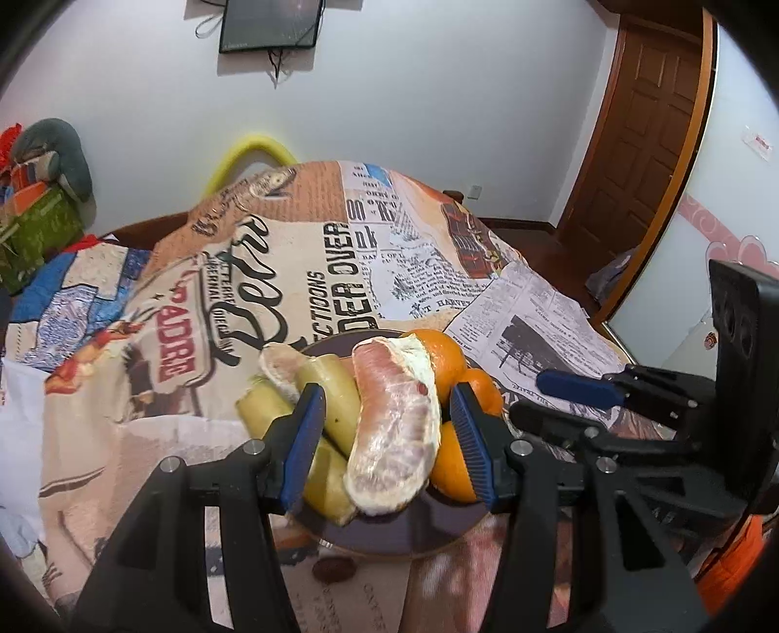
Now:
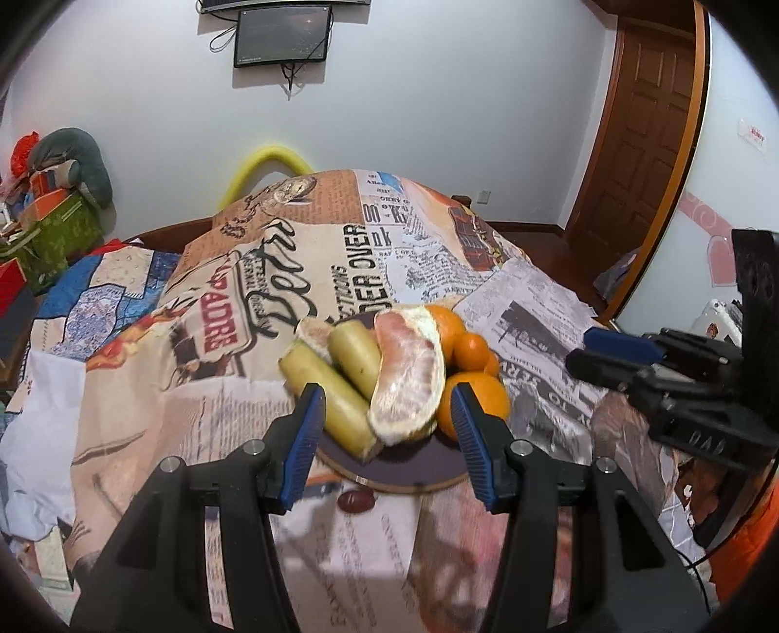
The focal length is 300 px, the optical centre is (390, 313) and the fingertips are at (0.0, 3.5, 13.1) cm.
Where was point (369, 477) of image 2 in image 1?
[348, 544]
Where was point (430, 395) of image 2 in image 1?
[422, 456]
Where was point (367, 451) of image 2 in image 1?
[345, 518]
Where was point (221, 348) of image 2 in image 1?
[177, 377]
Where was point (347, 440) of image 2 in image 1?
[321, 505]
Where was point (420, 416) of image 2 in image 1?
[409, 484]
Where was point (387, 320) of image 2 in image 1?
[369, 354]
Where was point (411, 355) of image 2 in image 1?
[398, 404]
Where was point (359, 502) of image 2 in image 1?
[337, 571]
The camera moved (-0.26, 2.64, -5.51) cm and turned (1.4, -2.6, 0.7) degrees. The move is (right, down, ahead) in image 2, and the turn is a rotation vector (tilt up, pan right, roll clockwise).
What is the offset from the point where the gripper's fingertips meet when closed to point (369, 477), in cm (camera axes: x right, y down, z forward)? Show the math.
In image 1: (348, 544)
Lens distortion: too large to triangulate
Estimated depth: about 19.3 cm
Right of the camera: about -1.5 cm
Down from the camera: about 11.8 cm
From the fingertips = (right, down, depth) - fingertips = (-1.5, 11.8, 19.3) - (0.0, 3.5, 13.1) = (-1.5, 8.3, 6.2) cm
Would the fingertips close on that exact spot? no
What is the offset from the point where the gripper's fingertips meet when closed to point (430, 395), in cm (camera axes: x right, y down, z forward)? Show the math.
In image 1: (422, 456)
Lens distortion: too large to triangulate
Estimated depth: about 20.8 cm
Right of the camera = (x - centre x) * depth / focal length = (430 - 390) * 20.8 / 300 = 2.8 cm
Down from the camera = (y - centre y) * depth / focal length = (395 - 313) * 20.8 / 300 = 5.7 cm
From the fingertips = (right, down, depth) - fingertips = (2.8, 5.7, 20.8) - (0.0, 3.5, 13.1) = (2.8, 2.2, 7.7) cm
Would the fingertips close on that exact spot? no
